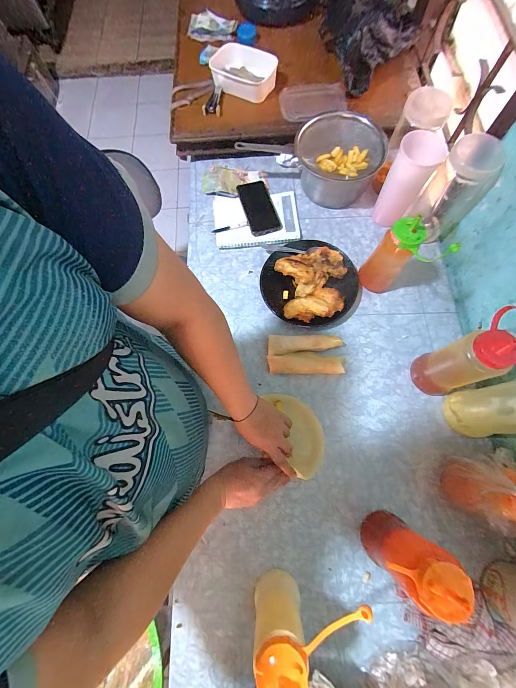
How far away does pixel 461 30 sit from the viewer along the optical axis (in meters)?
0.696

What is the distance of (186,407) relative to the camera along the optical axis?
37.2 centimetres

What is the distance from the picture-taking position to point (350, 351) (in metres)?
0.641

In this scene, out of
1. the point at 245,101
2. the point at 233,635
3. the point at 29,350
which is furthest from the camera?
the point at 245,101

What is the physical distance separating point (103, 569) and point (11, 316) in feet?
1.099

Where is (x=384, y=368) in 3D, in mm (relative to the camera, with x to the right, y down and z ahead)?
(272, 53, 629)

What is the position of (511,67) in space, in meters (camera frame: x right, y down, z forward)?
(0.480, -0.523, 0.552)

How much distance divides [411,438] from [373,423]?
7.8cm

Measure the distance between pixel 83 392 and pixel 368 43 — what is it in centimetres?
99.0

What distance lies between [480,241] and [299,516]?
25.96 inches

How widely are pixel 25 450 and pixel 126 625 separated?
0.240m

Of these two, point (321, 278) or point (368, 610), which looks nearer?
point (368, 610)

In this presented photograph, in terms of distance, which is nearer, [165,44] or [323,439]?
[323,439]

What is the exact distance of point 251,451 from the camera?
0.582 meters

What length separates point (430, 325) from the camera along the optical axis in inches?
25.81

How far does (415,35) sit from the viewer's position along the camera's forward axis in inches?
28.49

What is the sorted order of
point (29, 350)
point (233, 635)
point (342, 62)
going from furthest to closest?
point (342, 62), point (233, 635), point (29, 350)

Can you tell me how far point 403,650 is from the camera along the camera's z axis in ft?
1.552

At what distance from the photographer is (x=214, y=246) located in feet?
2.390

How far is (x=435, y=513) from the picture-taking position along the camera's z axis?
1.798 feet

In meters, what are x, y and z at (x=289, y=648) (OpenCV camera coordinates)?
(0.037, 0.357, 0.342)

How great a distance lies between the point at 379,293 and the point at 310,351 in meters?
0.221

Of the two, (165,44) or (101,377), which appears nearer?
(101,377)
